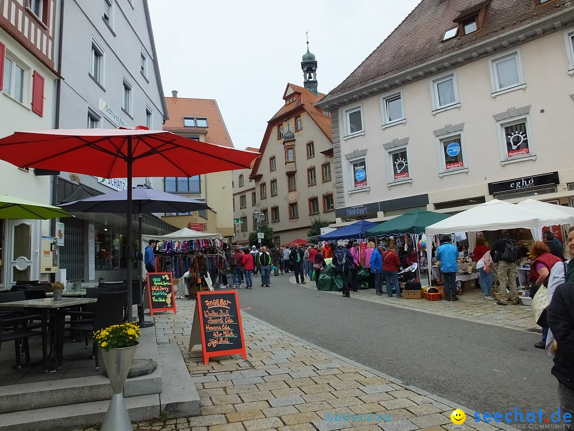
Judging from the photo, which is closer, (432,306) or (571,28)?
(432,306)

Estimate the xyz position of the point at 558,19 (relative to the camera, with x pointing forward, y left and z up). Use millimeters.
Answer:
(15969, -10452, 7544)

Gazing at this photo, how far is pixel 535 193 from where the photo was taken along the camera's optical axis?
54.9 ft

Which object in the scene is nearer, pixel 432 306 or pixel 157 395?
pixel 157 395

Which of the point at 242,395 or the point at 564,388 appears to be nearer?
the point at 564,388

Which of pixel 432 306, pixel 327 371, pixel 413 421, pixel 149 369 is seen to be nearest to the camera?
pixel 413 421

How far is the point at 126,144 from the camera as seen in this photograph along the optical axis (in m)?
5.61

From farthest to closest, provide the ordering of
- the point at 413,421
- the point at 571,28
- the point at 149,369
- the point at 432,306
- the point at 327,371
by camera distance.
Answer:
the point at 571,28, the point at 432,306, the point at 327,371, the point at 149,369, the point at 413,421

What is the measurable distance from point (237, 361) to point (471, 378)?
10.0 ft

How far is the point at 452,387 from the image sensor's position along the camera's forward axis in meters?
4.62

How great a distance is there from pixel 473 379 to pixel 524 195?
47.9 ft

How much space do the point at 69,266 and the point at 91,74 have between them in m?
6.90

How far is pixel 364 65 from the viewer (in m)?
24.3

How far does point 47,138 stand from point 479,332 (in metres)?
7.25

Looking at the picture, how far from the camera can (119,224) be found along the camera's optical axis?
55.0ft

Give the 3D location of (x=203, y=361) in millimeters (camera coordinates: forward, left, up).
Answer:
(5848, 1173, -2050)

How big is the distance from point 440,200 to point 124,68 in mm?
15644

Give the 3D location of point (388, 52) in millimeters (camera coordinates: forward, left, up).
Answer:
(23484, -5736, 9228)

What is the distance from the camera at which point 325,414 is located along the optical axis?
12.7 ft

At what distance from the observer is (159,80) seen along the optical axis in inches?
941

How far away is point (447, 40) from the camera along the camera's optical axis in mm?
20266

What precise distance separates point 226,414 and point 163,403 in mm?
617

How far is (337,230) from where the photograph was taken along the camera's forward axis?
17.8 m
